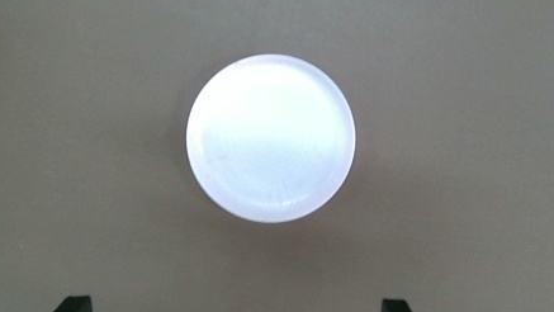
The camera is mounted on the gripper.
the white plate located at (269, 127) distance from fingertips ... 39.1 centimeters
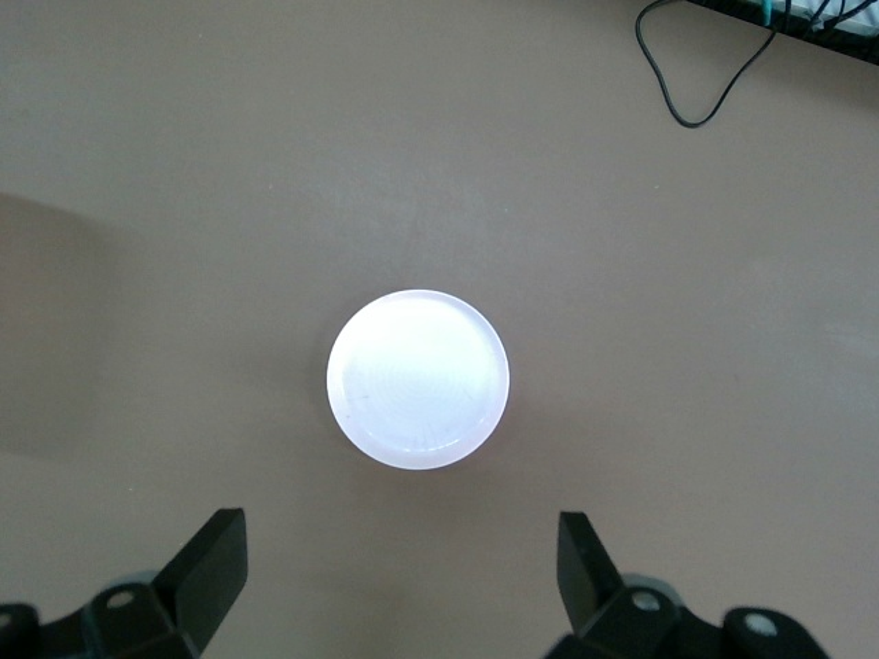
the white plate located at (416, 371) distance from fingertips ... 38.9 centimeters
